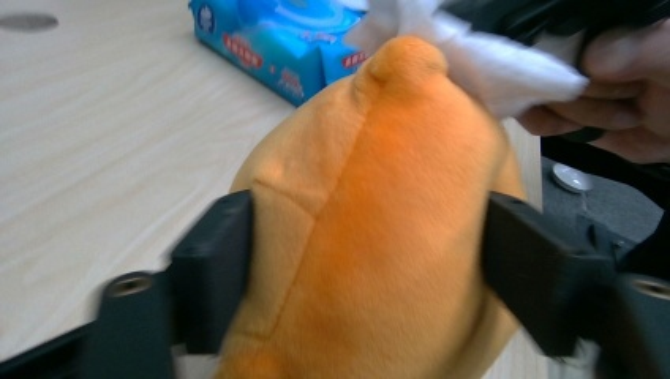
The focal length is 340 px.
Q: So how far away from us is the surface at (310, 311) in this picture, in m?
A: 0.080 m
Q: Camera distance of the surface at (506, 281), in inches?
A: 3.2 in
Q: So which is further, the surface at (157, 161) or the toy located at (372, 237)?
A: the surface at (157, 161)
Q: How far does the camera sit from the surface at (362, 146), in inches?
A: 3.9 in
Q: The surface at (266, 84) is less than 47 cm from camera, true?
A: yes
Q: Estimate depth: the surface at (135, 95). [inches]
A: 11.3 in
